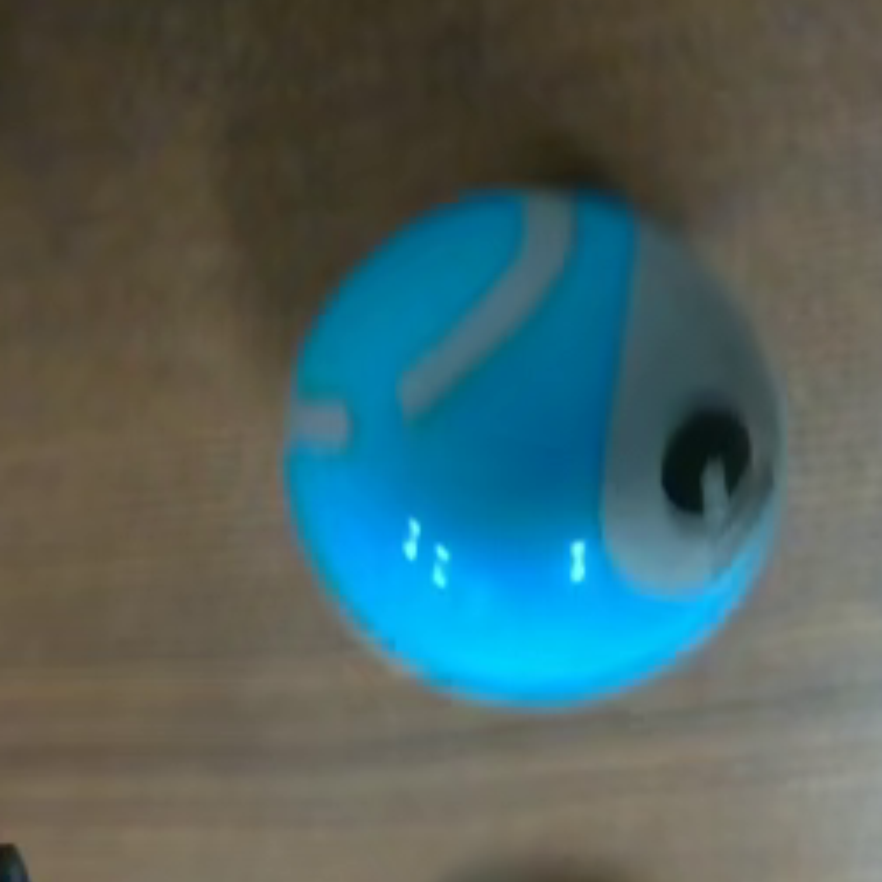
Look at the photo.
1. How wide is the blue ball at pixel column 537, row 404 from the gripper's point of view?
~5.5cm
